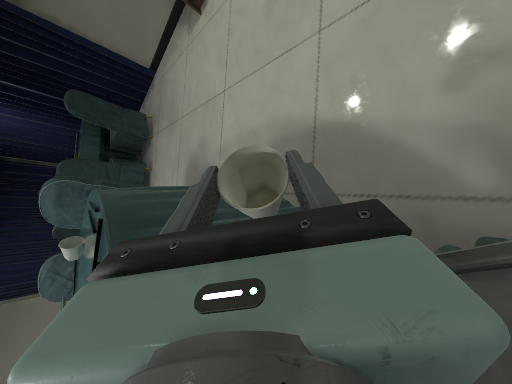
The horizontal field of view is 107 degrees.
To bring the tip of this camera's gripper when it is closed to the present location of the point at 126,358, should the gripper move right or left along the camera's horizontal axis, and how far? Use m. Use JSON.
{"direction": "left", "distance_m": 0.026}

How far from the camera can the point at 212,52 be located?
167.9 cm

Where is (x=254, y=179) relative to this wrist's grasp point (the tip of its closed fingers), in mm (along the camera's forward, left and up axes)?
(36, -1, -7)

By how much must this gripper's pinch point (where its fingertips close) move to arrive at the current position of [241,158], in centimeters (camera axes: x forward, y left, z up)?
(0.6, 1.2, 1.2)

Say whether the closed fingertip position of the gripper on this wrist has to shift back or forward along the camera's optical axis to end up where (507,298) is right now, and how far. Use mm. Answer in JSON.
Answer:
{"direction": "forward", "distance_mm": 21}

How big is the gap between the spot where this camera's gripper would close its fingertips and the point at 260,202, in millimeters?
56

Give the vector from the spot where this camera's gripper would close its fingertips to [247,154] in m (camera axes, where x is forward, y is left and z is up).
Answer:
(0.004, 0.006, 0.016)

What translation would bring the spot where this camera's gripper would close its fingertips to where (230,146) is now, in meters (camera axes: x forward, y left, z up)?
(1.198, 0.184, 0.312)

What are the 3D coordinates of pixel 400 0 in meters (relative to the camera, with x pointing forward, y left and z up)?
(0.693, -0.531, 0.703)

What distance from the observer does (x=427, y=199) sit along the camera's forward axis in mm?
602

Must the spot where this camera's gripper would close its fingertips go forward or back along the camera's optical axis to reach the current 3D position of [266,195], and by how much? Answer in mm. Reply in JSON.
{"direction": "forward", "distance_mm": 47}

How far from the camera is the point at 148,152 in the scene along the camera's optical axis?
9.492 feet

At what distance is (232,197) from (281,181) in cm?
5.3

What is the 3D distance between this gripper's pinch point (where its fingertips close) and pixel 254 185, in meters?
0.046

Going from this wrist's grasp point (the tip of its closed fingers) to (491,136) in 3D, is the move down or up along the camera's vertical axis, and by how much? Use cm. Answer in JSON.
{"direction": "up", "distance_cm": 13.1}

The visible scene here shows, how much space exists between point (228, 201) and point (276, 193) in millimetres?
84

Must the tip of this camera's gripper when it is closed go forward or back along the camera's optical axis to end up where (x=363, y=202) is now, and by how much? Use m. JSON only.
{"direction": "back", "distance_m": 0.112}

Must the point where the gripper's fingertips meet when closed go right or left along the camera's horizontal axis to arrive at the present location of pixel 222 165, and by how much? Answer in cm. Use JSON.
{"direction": "left", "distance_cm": 2.8}

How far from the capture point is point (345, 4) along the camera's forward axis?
2.756 feet

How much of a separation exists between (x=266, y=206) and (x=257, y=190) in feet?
0.282
